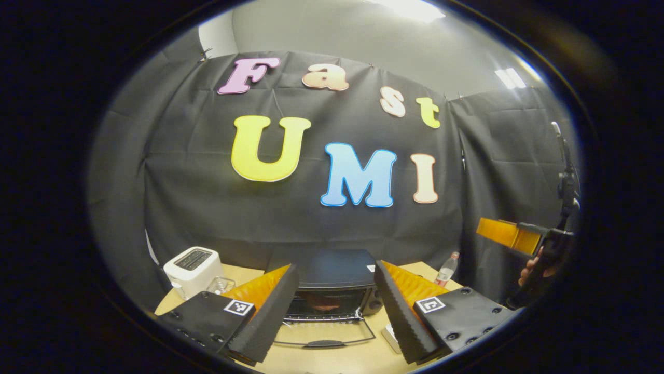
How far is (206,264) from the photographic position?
34.7 cm

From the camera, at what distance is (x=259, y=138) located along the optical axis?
629mm

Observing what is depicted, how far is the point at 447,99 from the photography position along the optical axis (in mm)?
916

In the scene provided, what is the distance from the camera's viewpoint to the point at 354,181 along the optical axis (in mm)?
736

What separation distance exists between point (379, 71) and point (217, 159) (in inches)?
42.26

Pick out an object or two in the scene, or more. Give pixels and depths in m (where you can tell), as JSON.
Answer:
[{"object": "bottle", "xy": [446, 270], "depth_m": 0.448}, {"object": "toaster", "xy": [191, 264]}, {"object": "electric oven", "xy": [332, 283], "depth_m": 0.352}]

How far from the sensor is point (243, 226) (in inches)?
24.20

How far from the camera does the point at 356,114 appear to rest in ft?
2.405

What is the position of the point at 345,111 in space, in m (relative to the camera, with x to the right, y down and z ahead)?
(0.064, -0.435, 0.720)

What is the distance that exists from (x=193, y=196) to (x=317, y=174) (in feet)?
1.921

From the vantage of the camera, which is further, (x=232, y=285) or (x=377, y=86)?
(x=377, y=86)

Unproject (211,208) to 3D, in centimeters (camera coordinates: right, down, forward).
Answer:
(-51.9, 8.5, 57.4)

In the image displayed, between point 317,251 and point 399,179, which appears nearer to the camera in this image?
point 317,251

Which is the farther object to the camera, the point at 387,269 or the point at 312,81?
the point at 312,81

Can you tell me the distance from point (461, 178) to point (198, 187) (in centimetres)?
151.8

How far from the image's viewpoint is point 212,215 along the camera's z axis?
57.4 cm

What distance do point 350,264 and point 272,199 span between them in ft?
1.359

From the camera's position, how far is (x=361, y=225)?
2.461ft
